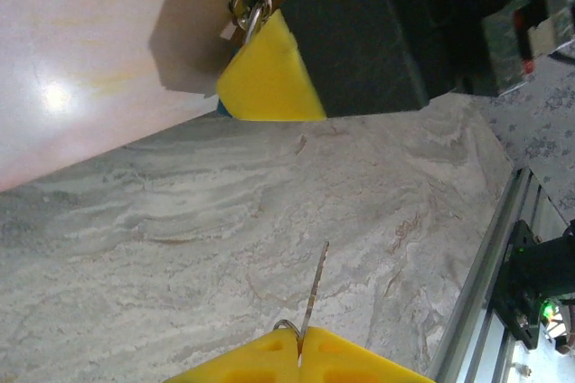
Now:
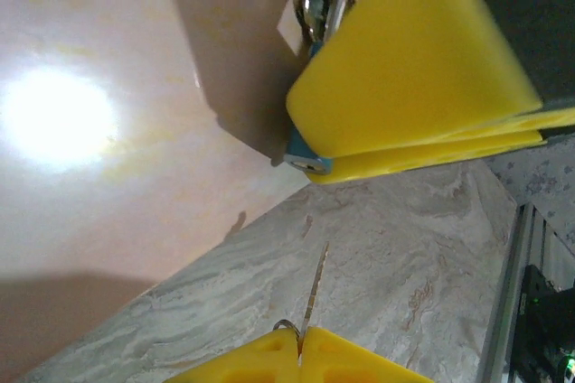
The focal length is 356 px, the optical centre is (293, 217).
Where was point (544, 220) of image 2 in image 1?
[540, 185]
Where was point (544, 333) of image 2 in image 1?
[525, 280]
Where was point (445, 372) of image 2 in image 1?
[425, 297]
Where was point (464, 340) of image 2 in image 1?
[447, 274]
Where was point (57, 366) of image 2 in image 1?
[51, 221]
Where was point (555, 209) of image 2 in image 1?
[551, 174]
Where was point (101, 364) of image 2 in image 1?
[93, 227]
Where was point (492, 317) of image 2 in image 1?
[476, 259]
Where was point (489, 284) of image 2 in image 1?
[477, 230]
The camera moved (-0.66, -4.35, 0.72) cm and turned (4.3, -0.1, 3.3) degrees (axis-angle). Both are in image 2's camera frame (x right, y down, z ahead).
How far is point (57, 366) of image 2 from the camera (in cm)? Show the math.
Same point in image 1: (51, 221)
Lens distortion: small
With the camera's turn undone = (51, 221) rotated by (-4.3, 0.1, -3.3) degrees = (52, 262)
Shift in y = 262 - 366 = -104 px
Pixels from centre = 262 - 217 = 45 px
Depth = (focal length * move down - pixels from centre * move ahead) / shift = (356 * (-4.35) - 45 * 0.72) / (-104) = (-1548.6 - 32.4) / (-104) = -1581 / (-104) = 15.2 cm
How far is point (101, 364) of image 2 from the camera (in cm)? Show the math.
Same point in image 1: (93, 227)
Lens distortion: small
With the camera's turn undone = (93, 227) rotated by (-4.3, 0.1, -3.3) degrees = (94, 265)
Shift in y = 265 - 364 = -99 px
Pixels from centre = 265 - 217 = 48 px
Depth = (focal length * move down - pixels from centre * move ahead) / shift = (356 * (-4.35) - 48 * 0.72) / (-99) = (-1548.6 - 34.56) / (-99) = -1583.16 / (-99) = 16.0 cm
